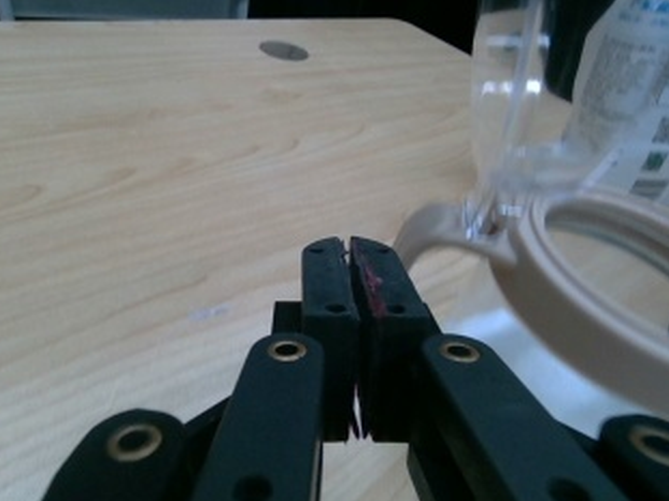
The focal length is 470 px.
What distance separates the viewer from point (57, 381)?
16.0 cm

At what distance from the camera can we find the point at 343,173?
1.022 ft

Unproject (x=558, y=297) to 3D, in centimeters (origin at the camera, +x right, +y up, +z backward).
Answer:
(5.4, -1.2, -11.7)

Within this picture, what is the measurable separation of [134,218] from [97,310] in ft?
0.201

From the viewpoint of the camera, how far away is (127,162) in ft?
0.869

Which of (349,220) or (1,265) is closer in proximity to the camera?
(1,265)

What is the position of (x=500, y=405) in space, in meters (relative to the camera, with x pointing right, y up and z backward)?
(0.021, -0.020, -0.061)

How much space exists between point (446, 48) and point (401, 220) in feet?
1.283

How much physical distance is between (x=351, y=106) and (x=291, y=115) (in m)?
0.063

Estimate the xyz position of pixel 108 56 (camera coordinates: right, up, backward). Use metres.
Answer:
(-0.181, 0.155, -0.359)

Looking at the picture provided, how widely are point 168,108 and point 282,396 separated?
30.7cm

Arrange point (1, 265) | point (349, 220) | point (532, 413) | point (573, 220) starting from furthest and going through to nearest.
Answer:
point (349, 220)
point (1, 265)
point (573, 220)
point (532, 413)

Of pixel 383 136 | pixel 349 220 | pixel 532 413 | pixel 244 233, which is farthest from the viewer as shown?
pixel 383 136

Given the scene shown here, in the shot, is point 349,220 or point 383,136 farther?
point 383,136

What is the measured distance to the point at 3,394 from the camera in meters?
0.152

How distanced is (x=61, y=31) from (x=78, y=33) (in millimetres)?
14

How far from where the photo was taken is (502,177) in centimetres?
12.3

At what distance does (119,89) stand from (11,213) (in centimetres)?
15.0

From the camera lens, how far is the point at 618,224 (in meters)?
0.157

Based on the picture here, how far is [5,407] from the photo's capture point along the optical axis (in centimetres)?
14.9

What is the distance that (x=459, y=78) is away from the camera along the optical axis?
50.9 cm

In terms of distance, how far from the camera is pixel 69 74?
0.324m

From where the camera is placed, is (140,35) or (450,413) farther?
(140,35)
